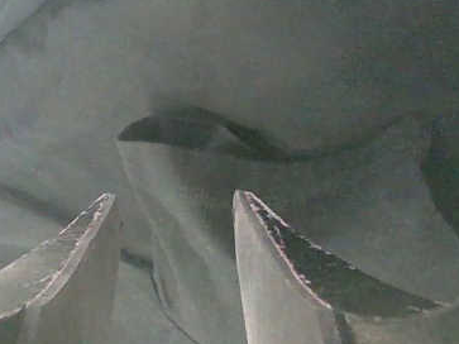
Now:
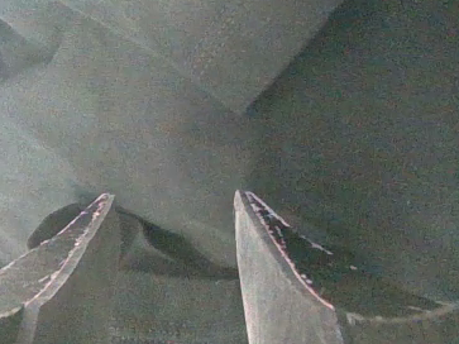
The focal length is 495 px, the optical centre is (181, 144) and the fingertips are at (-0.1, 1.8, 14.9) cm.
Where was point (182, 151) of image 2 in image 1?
[273, 44]
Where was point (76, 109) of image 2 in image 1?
[169, 20]
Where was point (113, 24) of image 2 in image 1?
out of view
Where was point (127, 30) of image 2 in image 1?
out of view
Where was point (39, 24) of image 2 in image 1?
out of view
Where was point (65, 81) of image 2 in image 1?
out of view
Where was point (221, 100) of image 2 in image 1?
out of view
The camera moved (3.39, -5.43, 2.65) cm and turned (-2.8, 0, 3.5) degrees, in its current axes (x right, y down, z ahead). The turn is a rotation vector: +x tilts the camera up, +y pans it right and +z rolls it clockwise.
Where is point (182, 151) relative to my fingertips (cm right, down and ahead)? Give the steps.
Match in image 1: (273, 44)
Lens distortion: small
Without the rotation = (273, 44) rotated by (2.8, 0, -3.5) degrees = (267, 13)
Disparity in y = 13 - 151 = -138 px
Pixels from centre = 13 - 144 = -131 px
Depth = (focal length × move down - pixels from centre × move ahead) / disparity = (495 × (-5.43) - (-131) × 2.65) / (-138) = (-2687.85 - (-347.15)) / (-138) = -2340.7 / (-138) = 17.0 cm
Right of the camera = (x - centre x) × depth / focal length = (182 - 181) × 17.0 / 495 = 0.0 cm
Down from the camera = (y - centre y) × depth / focal length = (151 - 144) × 17.0 / 495 = 0.2 cm
Offset = (right, down, depth) - fingertips = (0.0, 0.2, 17.0) - (-0.1, 1.8, 14.9) = (0.1, -1.6, 2.1) cm
Between the fingers? no
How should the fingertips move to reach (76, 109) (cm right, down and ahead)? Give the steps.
Match in image 1: (169, 20)
Lens distortion: small
Without the rotation = (169, 20) rotated by (2.8, 0, -3.5) degrees = (160, -5)
Disparity in y = -5 - 109 = -114 px
Pixels from centre = -5 - 144 = -149 px
Depth = (focal length × move down - pixels from centre × move ahead) / disparity = (495 × (-5.43) - (-149) × 2.65) / (-114) = (-2687.85 - (-394.85)) / (-114) = -2293 / (-114) = 20.1 cm
Right of the camera = (x - centre x) × depth / focal length = (76 - 181) × 20.1 / 495 = -4.3 cm
Down from the camera = (y - centre y) × depth / focal length = (109 - 144) × 20.1 / 495 = -1.4 cm
Offset = (right, down, depth) - fingertips = (-4.3, -1.4, 20.1) - (-0.1, 1.8, 14.9) = (-4.2, -3.2, 5.2) cm
Between the fingers? no
